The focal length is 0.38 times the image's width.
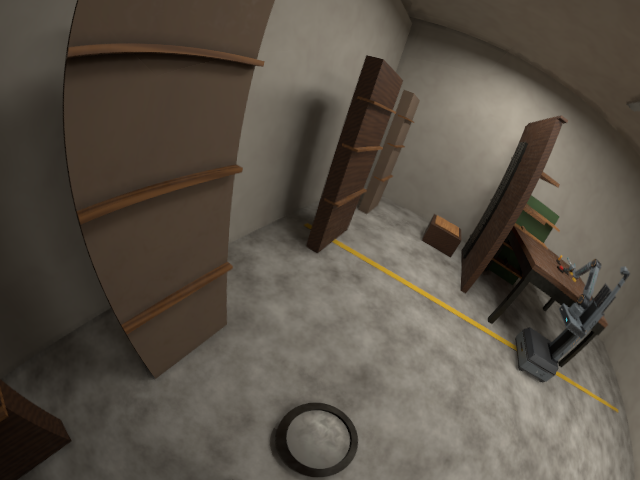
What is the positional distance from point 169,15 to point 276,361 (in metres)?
1.642

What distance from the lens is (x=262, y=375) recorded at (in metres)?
1.231

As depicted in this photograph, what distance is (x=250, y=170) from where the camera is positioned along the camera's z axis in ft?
6.088

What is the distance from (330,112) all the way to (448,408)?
2916mm

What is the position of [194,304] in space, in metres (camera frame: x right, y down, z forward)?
(-0.613, 0.315, 1.048)

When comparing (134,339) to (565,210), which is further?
(565,210)

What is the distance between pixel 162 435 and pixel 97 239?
1.016 metres

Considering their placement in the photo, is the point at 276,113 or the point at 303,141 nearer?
the point at 276,113

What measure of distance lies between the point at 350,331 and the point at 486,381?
4.371 feet

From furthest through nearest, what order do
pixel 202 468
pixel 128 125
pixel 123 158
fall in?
pixel 202 468
pixel 123 158
pixel 128 125

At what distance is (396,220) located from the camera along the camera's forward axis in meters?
3.563

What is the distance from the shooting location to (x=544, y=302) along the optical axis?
2895mm

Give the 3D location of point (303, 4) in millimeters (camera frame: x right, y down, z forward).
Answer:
(-122, -1734, 1182)

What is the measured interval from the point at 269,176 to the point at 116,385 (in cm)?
200.1

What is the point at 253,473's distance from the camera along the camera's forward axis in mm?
747

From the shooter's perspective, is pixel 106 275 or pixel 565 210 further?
pixel 565 210

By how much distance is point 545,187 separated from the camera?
264.7 centimetres

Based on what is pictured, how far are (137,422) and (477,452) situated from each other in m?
2.090

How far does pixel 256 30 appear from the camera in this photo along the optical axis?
0.561 metres

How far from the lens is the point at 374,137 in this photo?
2049 mm

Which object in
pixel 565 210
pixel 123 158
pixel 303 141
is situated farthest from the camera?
pixel 565 210

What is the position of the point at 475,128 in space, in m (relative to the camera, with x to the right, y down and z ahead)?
(2.451, -1.757, 2.994)

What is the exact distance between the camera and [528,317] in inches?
94.56
